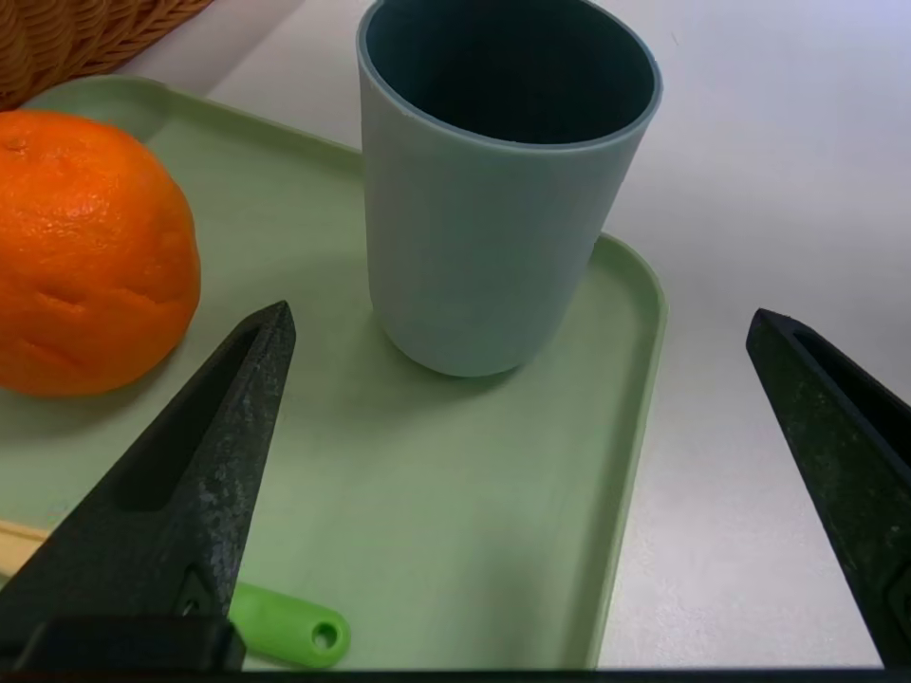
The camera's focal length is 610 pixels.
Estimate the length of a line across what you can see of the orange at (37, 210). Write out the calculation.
Physical span ≈ 7.5 cm
Opposite edges: (24, 110), (62, 396)
Apparent span = sqrt((62 - 24)^2 + (396 - 110)^2) = 289 px
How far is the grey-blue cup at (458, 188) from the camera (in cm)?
15.4
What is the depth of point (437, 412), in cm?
20.5
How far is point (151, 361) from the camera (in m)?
0.181
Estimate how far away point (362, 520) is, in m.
0.182
